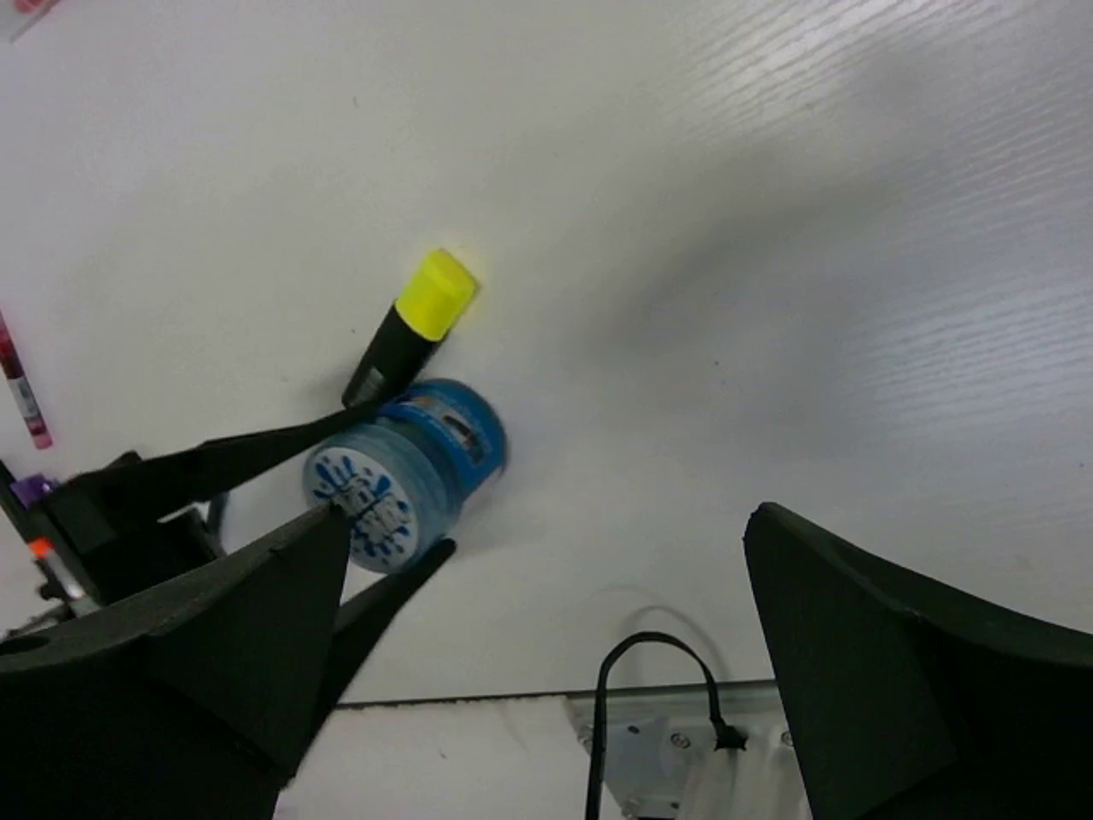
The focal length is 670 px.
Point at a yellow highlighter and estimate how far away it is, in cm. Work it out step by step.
Position in the image: (438, 294)
Edges: (383, 320), (431, 353)
Span in pixels = sqrt((431 - 383)^2 + (353 - 320)^2) = 58 px
Physical span: about 2.6 cm
Depth = focal length * physical span / span in pixels = 670 * 2.6 / 58 = 30.0 cm
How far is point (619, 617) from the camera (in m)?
0.352
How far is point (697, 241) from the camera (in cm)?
25.2
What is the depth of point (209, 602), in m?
0.090
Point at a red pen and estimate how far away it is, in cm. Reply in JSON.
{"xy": [9, 359], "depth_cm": 46.7}
